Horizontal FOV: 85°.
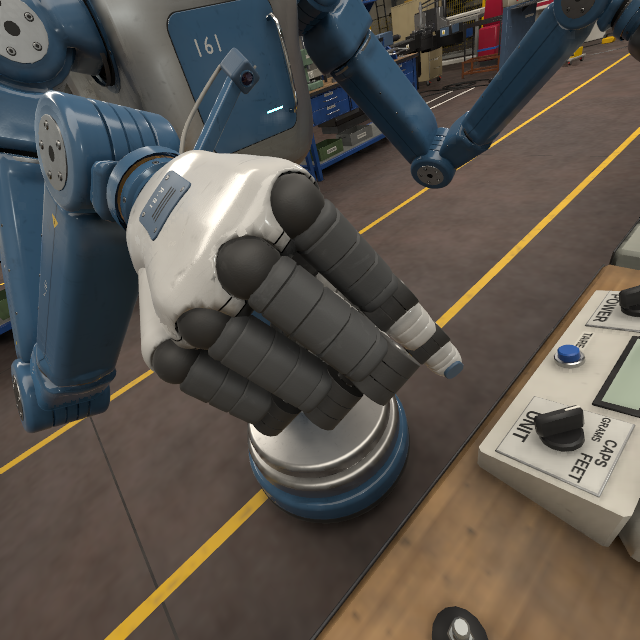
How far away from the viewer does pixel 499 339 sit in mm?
1647

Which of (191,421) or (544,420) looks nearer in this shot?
(544,420)

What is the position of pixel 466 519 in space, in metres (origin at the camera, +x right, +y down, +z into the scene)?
(0.134, 0.183, 0.318)

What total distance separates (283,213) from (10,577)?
193.5 cm

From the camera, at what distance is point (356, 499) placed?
109.6 cm

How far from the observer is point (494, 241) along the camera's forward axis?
2305 mm

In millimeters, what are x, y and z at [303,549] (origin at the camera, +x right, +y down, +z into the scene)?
(-55, 760, 1150)

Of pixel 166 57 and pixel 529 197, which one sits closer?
pixel 166 57

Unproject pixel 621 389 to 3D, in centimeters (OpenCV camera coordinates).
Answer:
(28.0, 6.5, 32.2)

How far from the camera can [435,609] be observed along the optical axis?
0.275m

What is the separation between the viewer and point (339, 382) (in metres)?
0.151

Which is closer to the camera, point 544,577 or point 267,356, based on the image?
point 267,356

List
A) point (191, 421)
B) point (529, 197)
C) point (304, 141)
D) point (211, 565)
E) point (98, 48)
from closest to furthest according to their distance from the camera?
point (98, 48)
point (304, 141)
point (211, 565)
point (191, 421)
point (529, 197)

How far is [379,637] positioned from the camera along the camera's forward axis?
10.63 inches

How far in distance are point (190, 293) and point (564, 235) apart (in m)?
2.634

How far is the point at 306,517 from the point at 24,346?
3.229 feet

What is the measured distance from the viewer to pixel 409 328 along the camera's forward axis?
169 millimetres

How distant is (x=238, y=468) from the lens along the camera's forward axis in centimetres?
144.0

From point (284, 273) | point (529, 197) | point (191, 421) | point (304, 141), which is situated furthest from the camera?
point (529, 197)

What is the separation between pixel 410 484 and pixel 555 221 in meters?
2.073

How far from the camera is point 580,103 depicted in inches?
164.91

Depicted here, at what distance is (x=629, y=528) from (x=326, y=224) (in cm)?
32.4

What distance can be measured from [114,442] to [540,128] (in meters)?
4.871
